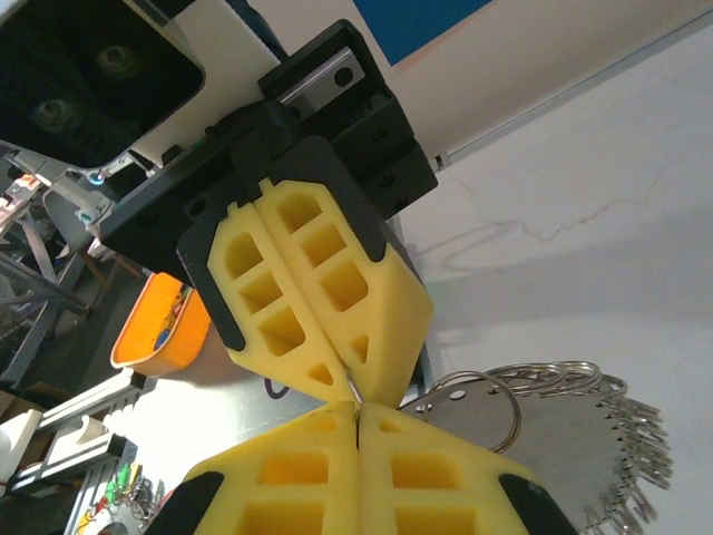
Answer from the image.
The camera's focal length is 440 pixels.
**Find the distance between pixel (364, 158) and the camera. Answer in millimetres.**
152 mm

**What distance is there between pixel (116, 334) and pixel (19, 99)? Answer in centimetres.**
328.3 cm

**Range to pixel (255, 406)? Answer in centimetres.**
55.3 cm

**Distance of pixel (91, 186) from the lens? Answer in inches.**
47.7 in

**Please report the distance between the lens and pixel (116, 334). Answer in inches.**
115.8 in

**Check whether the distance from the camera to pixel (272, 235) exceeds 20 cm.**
no

